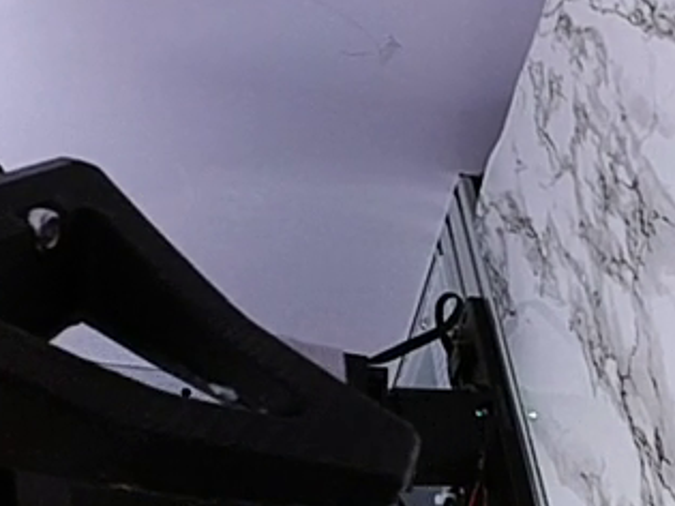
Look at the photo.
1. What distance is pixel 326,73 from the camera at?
0.529 metres
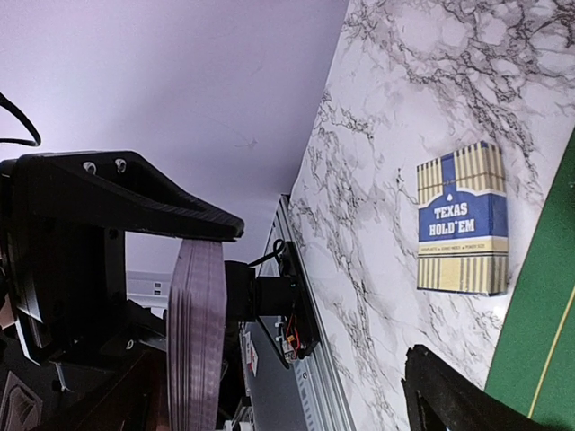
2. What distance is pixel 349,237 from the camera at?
0.343 metres
